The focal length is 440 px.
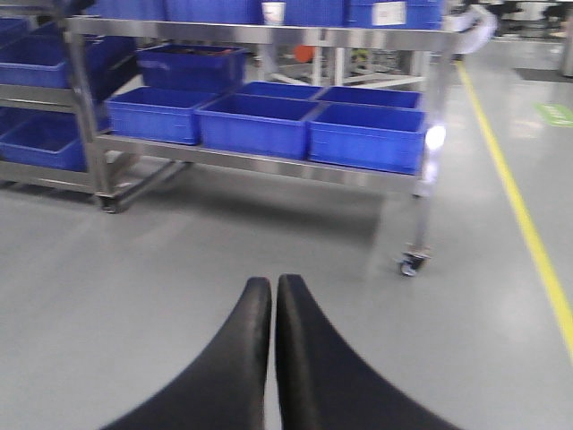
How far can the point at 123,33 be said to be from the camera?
1682 millimetres

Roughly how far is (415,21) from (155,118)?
1.092 meters

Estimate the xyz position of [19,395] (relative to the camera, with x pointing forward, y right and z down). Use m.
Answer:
(1.212, -0.699, 0.544)

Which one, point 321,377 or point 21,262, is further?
point 21,262

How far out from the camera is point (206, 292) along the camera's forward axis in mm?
1611

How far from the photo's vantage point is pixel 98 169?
6.726ft

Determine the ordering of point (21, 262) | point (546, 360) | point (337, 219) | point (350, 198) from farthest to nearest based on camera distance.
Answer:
point (350, 198) > point (337, 219) > point (21, 262) > point (546, 360)

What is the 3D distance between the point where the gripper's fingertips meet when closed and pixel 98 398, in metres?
1.297

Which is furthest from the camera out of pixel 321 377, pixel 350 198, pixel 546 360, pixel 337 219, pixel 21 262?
pixel 350 198

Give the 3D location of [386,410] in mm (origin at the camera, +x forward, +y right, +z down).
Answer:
(62, 15, 30)

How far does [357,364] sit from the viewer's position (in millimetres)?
78

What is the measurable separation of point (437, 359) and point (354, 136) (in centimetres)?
79.7

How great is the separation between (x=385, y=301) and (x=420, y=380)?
0.337 meters

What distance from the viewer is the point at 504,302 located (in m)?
1.581

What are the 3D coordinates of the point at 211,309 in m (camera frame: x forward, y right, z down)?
(1.526, -0.222, 0.392)

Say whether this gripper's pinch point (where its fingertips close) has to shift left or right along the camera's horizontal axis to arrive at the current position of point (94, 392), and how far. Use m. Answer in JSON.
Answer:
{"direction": "left", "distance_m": 0.498}

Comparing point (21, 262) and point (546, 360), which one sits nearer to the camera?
point (546, 360)

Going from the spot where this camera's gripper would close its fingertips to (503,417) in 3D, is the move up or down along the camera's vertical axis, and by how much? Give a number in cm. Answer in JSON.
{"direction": "down", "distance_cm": 55.0}

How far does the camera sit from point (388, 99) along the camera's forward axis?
2.090 meters

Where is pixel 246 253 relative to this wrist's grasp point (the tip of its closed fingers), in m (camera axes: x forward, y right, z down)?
(1.719, -0.124, 0.209)

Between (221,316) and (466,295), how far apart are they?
882 mm

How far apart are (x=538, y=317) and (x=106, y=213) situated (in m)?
1.829

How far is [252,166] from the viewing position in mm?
1754

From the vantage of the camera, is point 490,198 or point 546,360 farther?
point 490,198

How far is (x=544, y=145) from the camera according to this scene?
3060 millimetres

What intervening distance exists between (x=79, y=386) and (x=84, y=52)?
50.69 inches

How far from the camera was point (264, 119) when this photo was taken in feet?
5.617
